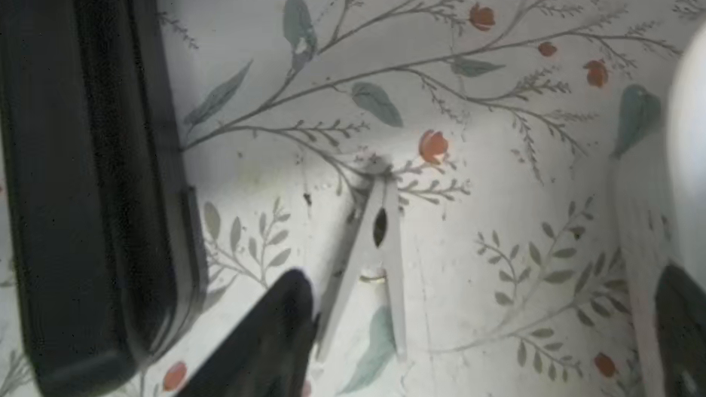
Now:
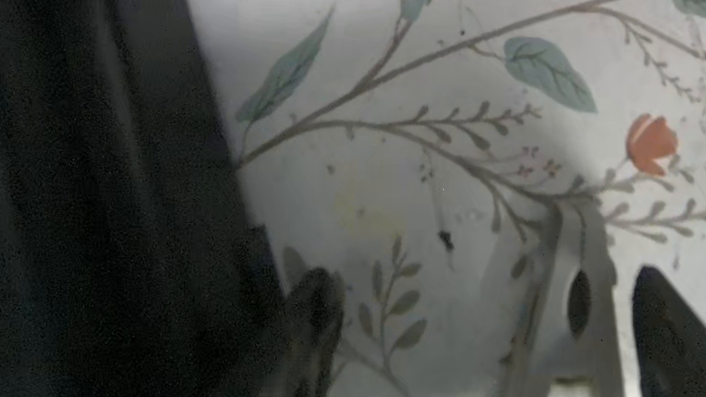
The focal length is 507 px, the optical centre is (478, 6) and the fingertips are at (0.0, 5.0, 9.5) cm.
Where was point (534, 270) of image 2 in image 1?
[358, 217]
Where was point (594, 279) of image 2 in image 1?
[390, 214]
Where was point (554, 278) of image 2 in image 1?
[366, 217]
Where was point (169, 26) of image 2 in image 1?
[158, 65]
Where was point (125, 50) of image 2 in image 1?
[142, 78]
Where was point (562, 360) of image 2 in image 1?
[365, 263]
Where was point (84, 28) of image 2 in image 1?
[122, 63]
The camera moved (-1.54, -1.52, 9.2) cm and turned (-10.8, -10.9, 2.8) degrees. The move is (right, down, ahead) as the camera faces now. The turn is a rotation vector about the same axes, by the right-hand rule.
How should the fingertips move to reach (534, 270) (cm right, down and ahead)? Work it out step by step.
Match in image 1: (358, 217)
Lens distortion: small
With the camera's turn undone = (358, 217) rotated by (10.8, 10.9, -2.8) degrees = (468, 111)
Disparity in y = 111 - 270 = -159 px
Pixels from centre = 111 - 6 = 105 px
Depth = (focal length · move down - pixels from centre · move ahead) / disparity = (507 · (-1.52) - 105 · 9.2) / (-159) = (-770.64 - 966) / (-159) = -1736.64 / (-159) = 10.9 cm
Right of the camera ≈ 1.2 cm
Down from the camera ≈ 5.3 cm
Offset = (right, down, depth) - fingertips = (1.2, 5.3, 10.9) - (0.0, 5.0, 9.5) = (1.2, 0.3, 1.4) cm
Would closing now pinch that exact spot? maybe
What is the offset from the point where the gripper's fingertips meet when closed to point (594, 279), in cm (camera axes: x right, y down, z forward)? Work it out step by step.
Match in image 1: (390, 214)
Lens distortion: small
With the camera's turn undone = (390, 214) rotated by (10.8, 10.9, -2.8) degrees = (497, 109)
Disparity in y = 109 - 279 = -170 px
Pixels from centre = 109 - 6 = 103 px
Depth = (focal length · move down - pixels from centre · move ahead) / disparity = (507 · (-1.52) - 103 · 9.2) / (-170) = (-770.64 - 947.6) / (-170) = -1718.24 / (-170) = 10.1 cm
Right of the camera ≈ 2.3 cm
Down from the camera ≈ 5.1 cm
Offset = (right, down, depth) - fingertips = (2.3, 5.1, 10.1) - (0.0, 5.0, 9.5) = (2.3, 0.1, 0.6) cm
Would closing now pinch that exact spot? maybe
